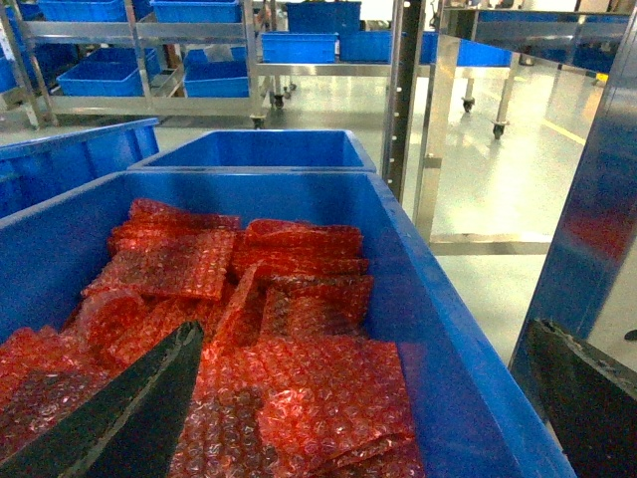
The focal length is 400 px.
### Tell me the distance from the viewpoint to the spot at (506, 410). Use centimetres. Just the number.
14.6

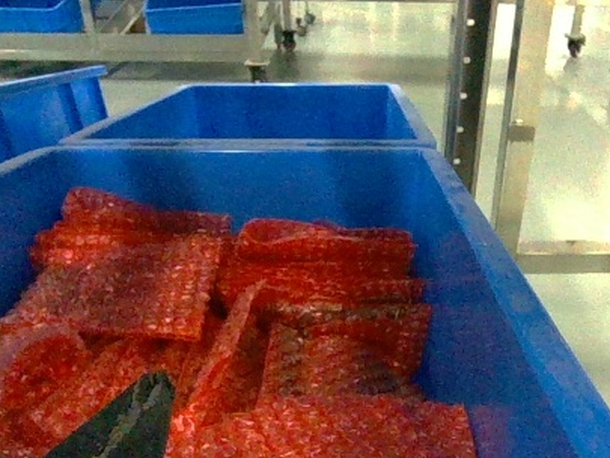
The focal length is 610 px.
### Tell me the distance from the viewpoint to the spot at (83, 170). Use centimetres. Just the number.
54.2

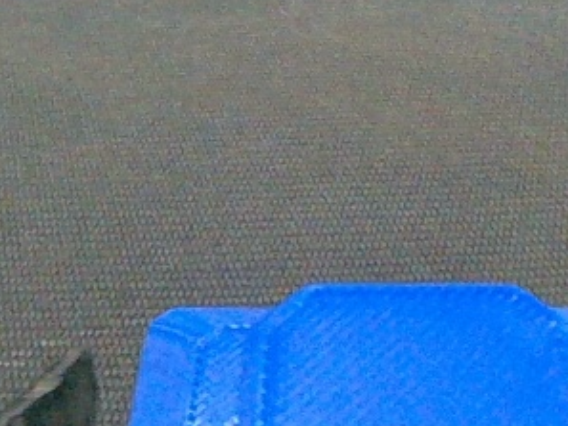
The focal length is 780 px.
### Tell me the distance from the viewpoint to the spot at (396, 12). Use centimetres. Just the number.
25.2

